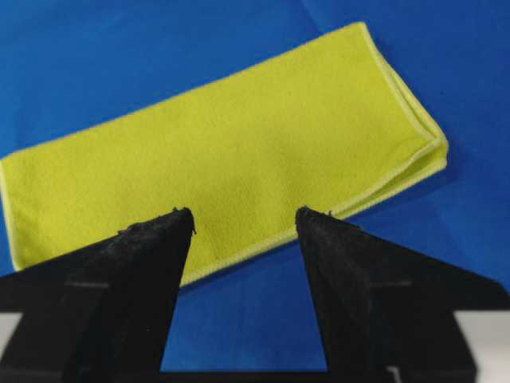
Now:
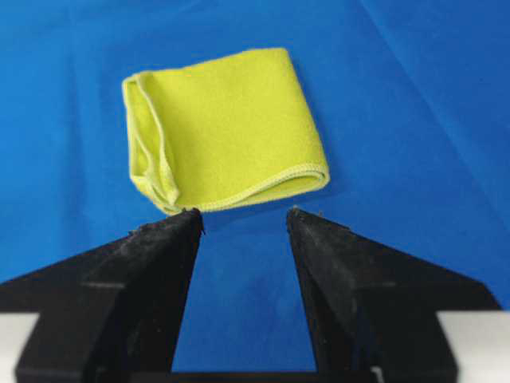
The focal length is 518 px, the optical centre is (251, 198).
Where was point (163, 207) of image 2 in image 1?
hidden
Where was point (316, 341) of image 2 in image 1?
on the gripper
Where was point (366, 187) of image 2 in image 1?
hidden
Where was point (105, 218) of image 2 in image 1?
hidden
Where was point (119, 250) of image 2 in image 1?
on the gripper
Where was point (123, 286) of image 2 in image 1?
on the gripper
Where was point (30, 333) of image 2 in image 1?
on the gripper
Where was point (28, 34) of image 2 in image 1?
out of view
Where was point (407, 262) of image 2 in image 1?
on the gripper
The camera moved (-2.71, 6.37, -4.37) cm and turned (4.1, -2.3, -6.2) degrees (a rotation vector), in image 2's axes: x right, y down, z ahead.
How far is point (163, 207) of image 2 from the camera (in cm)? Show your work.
Same point in image 1: hidden, so can't triangulate
Depth ≈ 36.0 cm
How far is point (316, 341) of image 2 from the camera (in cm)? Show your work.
Same point in image 1: it moves with the camera, so can't triangulate
Depth ≈ 12.9 cm
